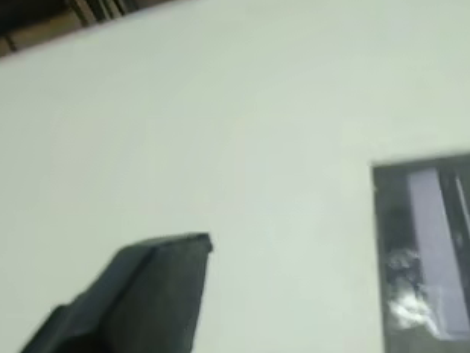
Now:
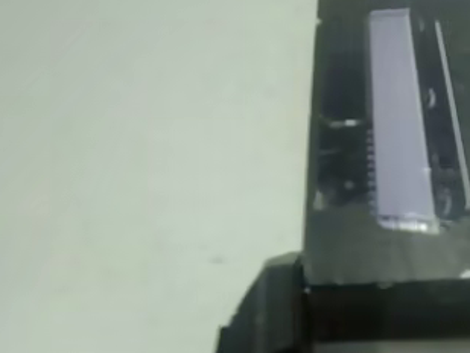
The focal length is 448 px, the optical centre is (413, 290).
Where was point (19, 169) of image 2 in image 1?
[223, 328]
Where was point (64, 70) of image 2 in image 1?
[226, 251]
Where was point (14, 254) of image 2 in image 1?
out of view
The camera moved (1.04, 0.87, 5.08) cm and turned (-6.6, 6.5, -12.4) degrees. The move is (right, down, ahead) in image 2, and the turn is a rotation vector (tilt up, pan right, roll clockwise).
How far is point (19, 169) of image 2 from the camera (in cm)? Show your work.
Match in image 1: (223, 328)
Lens distortion: too large to triangulate
Depth by eye: about 11.9 cm
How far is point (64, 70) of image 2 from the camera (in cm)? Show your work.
Match in image 1: (226, 251)
Lens distortion: small
Corrected for the turn = (226, 251) rotated by (6.6, -6.5, 12.4) degrees = (178, 146)
Parallax in x = 178 - 64 = 114 px
Pixels from centre = 178 - 413 = -235 px
Depth = (focal length * move right - pixels from centre * move ahead) / parallax = (448 * 1.04 - (-235) * 5.08) / 114 = (465.92 - (-1193.8)) / 114 = 1659.72 / 114 = 14.6 cm
